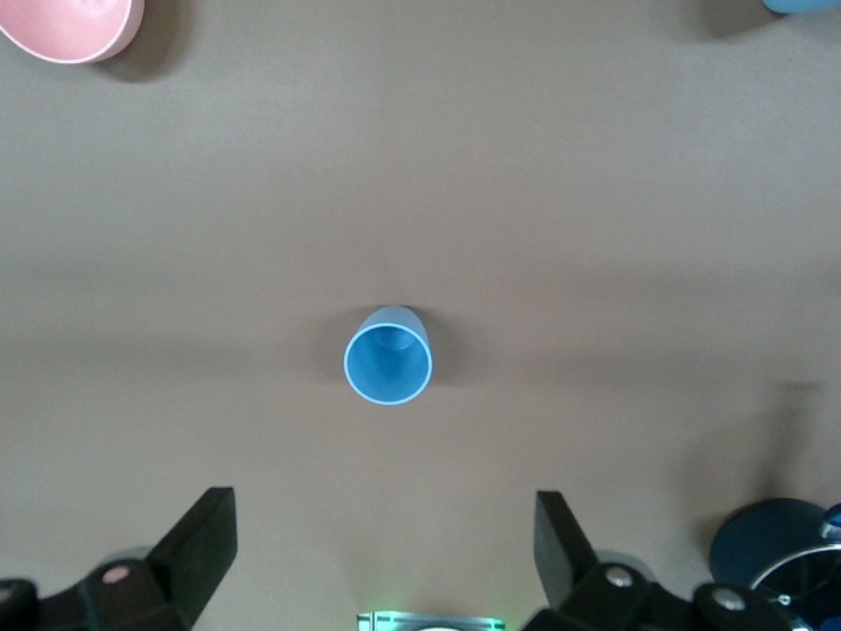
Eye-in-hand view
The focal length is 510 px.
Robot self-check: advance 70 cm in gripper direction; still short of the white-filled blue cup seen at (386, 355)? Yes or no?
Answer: No
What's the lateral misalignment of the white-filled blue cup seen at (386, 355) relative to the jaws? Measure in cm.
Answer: Left by 2.5 cm
